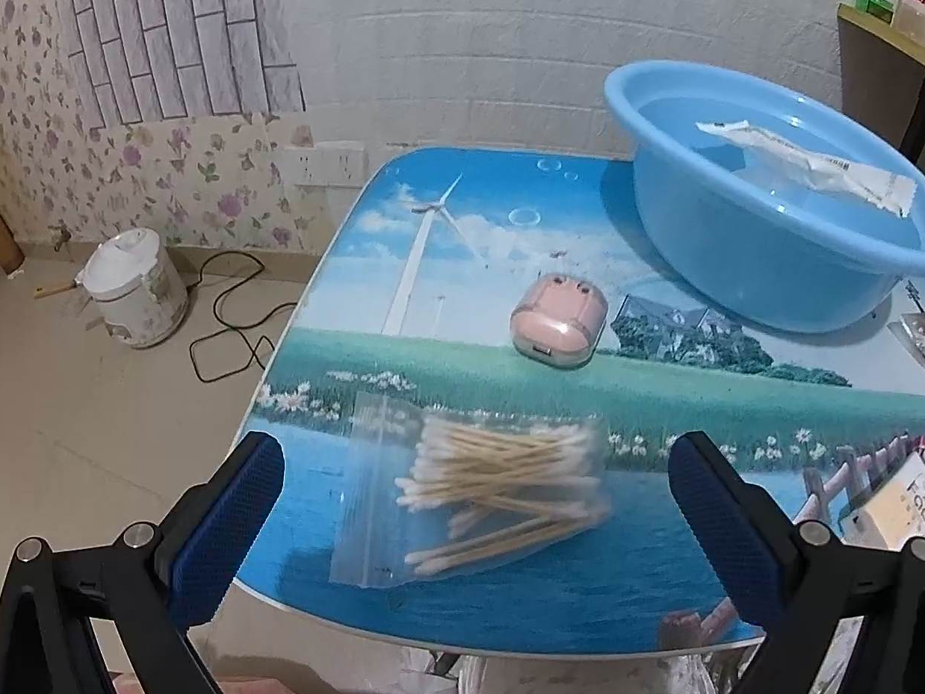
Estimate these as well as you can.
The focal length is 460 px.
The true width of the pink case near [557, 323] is 4.0 centimetres.
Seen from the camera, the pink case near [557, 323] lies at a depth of 20.4 centimetres.
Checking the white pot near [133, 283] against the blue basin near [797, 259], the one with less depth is the blue basin.
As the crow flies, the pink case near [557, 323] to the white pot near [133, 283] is 97.1 centimetres.
